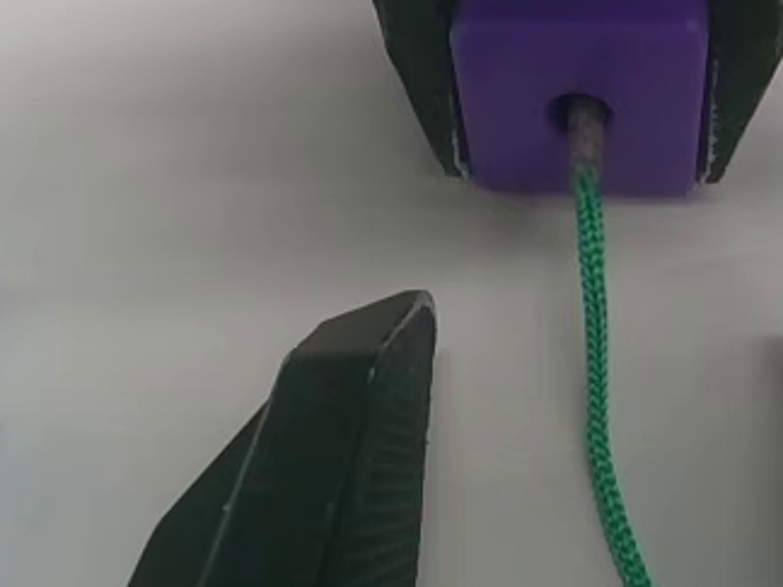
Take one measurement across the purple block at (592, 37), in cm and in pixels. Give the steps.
Physical span ≈ 2.7 cm
Edges: (453, 37), (706, 37)
Apparent span = 706 - 453 = 253 px
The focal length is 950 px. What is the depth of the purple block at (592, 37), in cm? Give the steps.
Distance from the camera = focal length · physical span / apparent span = 950 · 2.7 / 253 = 10.1 cm
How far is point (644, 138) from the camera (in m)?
0.109
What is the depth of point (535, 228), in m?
0.118
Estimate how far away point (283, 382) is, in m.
0.072
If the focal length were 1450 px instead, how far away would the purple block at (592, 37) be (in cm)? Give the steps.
Distance from the camera = focal length · physical span / apparent span = 1450 · 2.7 / 253 = 15.5 cm
